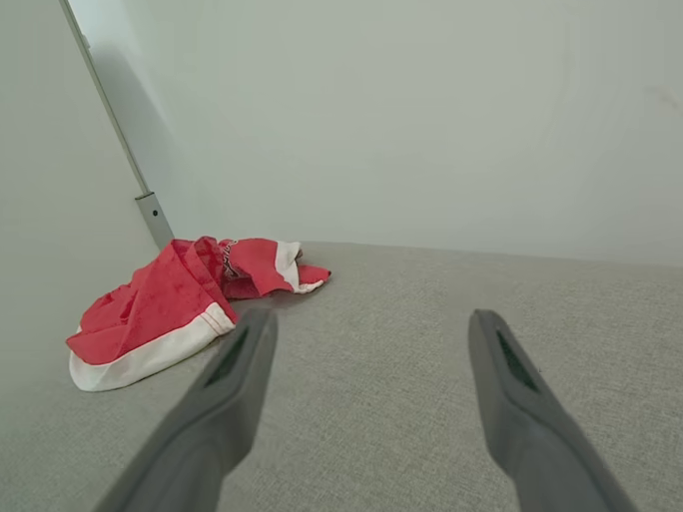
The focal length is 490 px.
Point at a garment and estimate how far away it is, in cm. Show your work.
Location: (160, 318)
Opposite edges: (70, 358), (285, 242)
Size in pixels = √((285 - 70)² + (358 - 242)²) = 244 px
Actual size ≈ 20.8 cm
Depth = focal length × actual size / size in pixels = 490 × 20.8 / 244 = 41.8 cm
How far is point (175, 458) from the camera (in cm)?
7.5
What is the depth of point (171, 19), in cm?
94.8
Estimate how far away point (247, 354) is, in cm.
9.6
